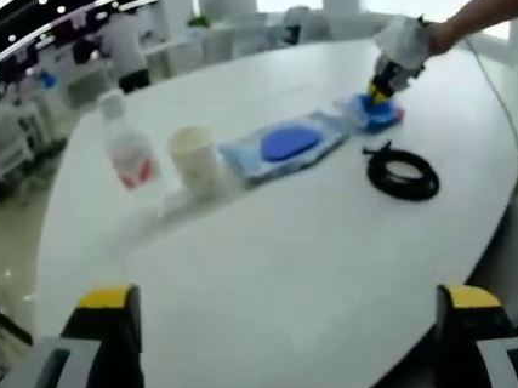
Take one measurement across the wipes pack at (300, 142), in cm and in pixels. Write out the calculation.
Real size ≈ 21.5 cm
Edge pixels: (229, 165), (349, 128)
Apparent size = √((349 - 229)² + (165 - 128)²) = 126 px
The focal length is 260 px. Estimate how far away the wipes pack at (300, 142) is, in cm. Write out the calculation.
Distance = focal length · real size / apparent size = 260 · 21.5 / 126 = 44.4 cm
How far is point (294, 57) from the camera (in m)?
1.02
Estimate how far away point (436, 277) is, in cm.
22.1
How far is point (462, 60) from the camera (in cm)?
110.2
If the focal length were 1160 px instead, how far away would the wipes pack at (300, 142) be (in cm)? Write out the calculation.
Distance = focal length · real size / apparent size = 1160 · 21.5 / 126 = 197.9 cm
